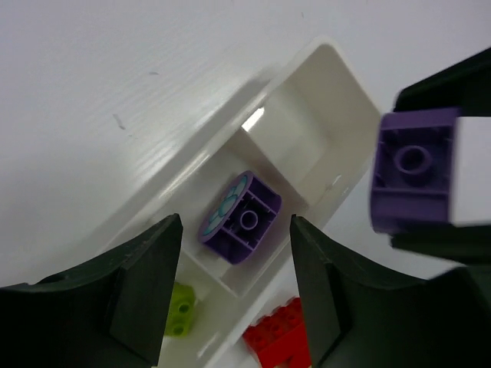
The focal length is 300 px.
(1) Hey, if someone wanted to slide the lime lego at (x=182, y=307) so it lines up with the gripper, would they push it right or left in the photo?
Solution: Right.
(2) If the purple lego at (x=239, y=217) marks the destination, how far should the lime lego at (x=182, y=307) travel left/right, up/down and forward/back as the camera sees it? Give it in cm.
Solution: 4.1 centimeters to the right / 6.5 centimeters up / 0.6 centimeters back.
